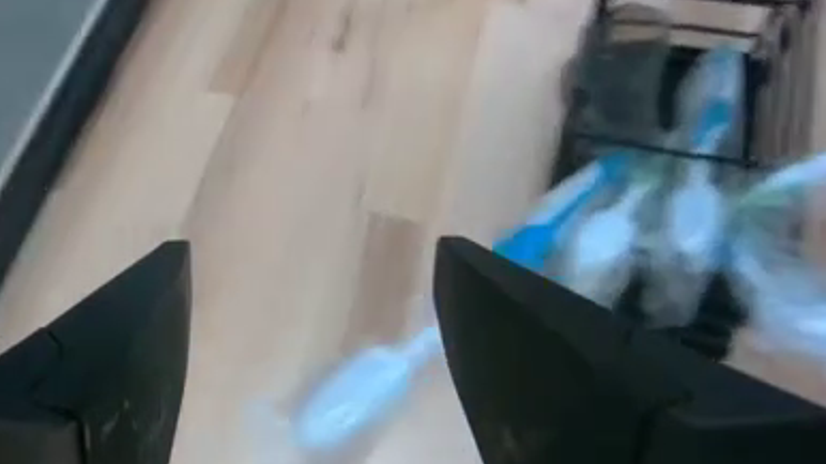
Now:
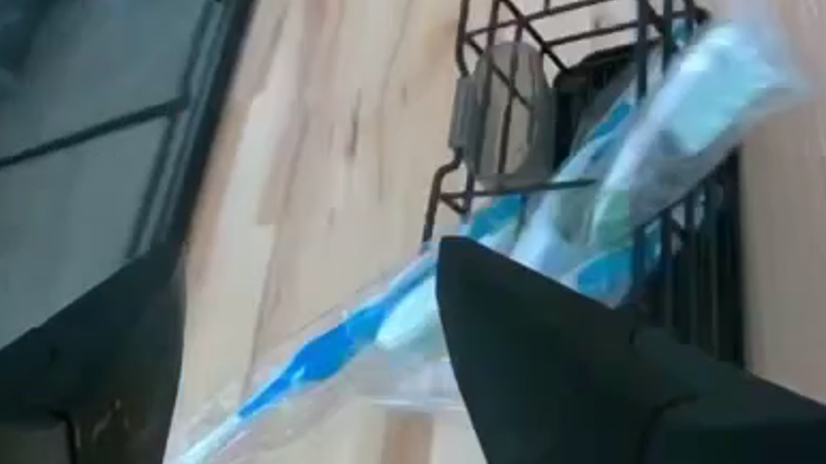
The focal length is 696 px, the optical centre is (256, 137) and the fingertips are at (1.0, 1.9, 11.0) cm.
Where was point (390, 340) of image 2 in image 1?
[596, 263]
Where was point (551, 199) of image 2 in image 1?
[700, 168]
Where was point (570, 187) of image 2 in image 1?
[719, 162]
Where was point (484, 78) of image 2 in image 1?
[599, 30]
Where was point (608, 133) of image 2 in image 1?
[724, 122]
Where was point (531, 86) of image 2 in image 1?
[654, 55]
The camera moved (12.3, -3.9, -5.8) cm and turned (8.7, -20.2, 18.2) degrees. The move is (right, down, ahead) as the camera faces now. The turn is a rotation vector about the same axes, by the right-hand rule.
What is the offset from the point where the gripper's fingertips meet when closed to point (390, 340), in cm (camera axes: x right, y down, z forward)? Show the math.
Same point in image 1: (596, 263)
Lens distortion: small
Without the rotation = (596, 263) rotated by (-8.7, 20.2, -18.2) degrees = (1055, 231)
Shift in x = 1055 − 390 = 665 px
Pixels from centre = 1055 − 256 = 799 px
Depth = (focal length × move right − pixels from centre × move ahead) ÷ shift = (696 × 12.3 − 799 × (-5.8)) ÷ 665 = (8560.8 − (-4634.2)) ÷ 665 = 13195 ÷ 665 = 19.8 cm
Right of the camera = (x − centre x) × depth ÷ focal length = (390 − 256) × 19.8 ÷ 696 = 3.8 cm
Down from the camera = (y − centre y) × depth ÷ focal length = (340 − 137) × 19.8 ÷ 696 = 5.8 cm
From the fingertips = (right, down, depth) − fingertips = (3.8, 5.8, 19.8) − (1.0, 1.9, 11.0) = (2.8, 3.9, 8.8) cm
Between the fingers? no
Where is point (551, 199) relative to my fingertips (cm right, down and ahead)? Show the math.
Same point in image 1: (700, 168)
Lens distortion: small
Without the rotation = (700, 168) rotated by (-8.7, 20.2, -18.2) degrees = (1169, 61)
Shift in x = 1169 − 551 = 618 px
Pixels from centre = 1169 − 256 = 913 px
Depth = (focal length × move right − pixels from centre × move ahead) ÷ shift = (696 × 12.3 − 913 × (-5.8)) ÷ 618 = (8560.8 − (-5295.4)) ÷ 618 = 13856.2 ÷ 618 = 22.4 cm
Right of the camera = (x − centre x) × depth ÷ focal length = (551 − 256) × 22.4 ÷ 696 = 9.5 cm
Down from the camera = (y − centre y) × depth ÷ focal length = (199 − 137) × 22.4 ÷ 696 = 2.0 cm
From the fingertips = (right, down, depth) − fingertips = (9.5, 2.0, 22.4) − (1.0, 1.9, 11.0) = (8.5, 0.1, 11.4) cm
Between the fingers? no
